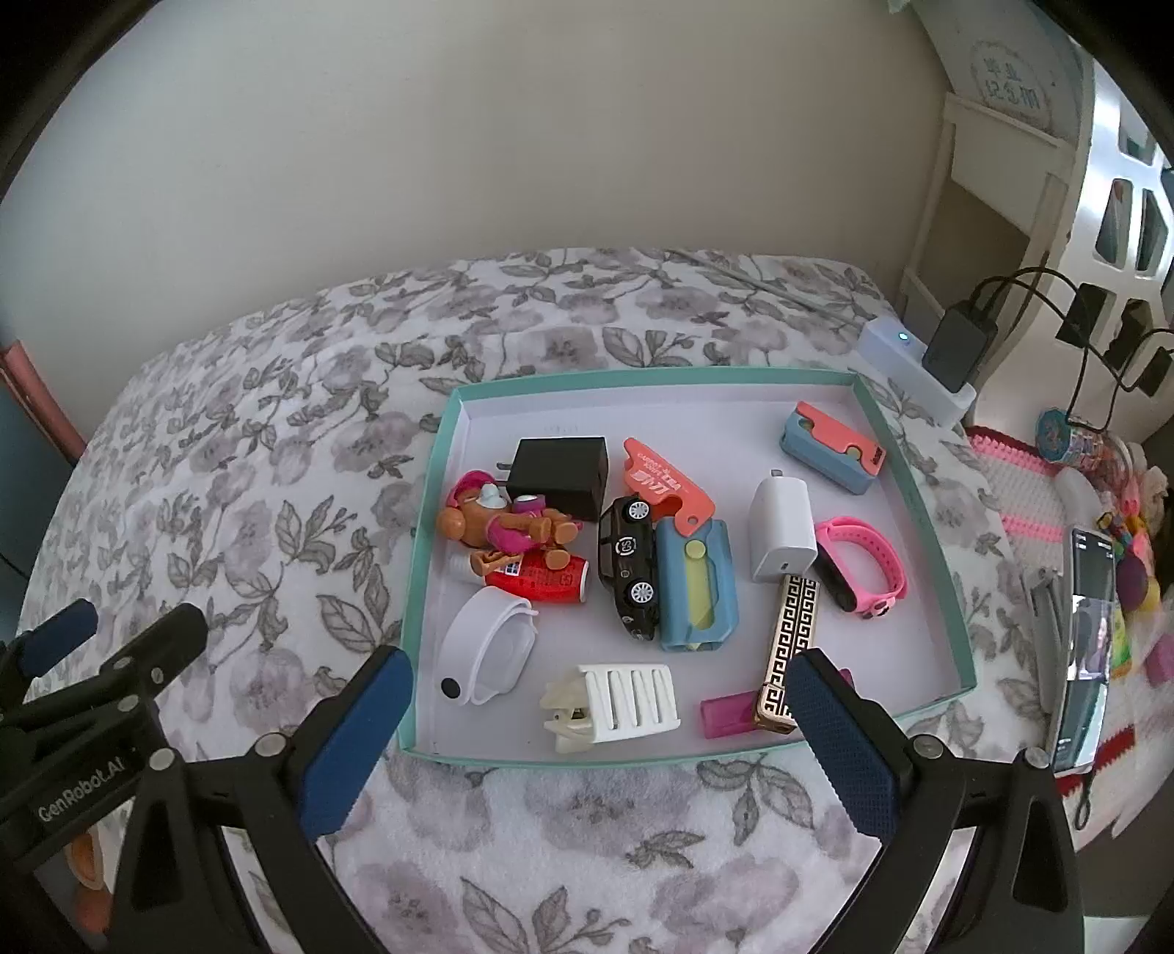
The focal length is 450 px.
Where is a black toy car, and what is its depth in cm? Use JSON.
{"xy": [625, 525], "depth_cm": 22.3}
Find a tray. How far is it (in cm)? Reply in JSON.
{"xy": [715, 422], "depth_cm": 29.5}
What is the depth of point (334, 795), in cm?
6.3
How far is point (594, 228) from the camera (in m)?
0.459
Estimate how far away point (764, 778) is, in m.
0.182
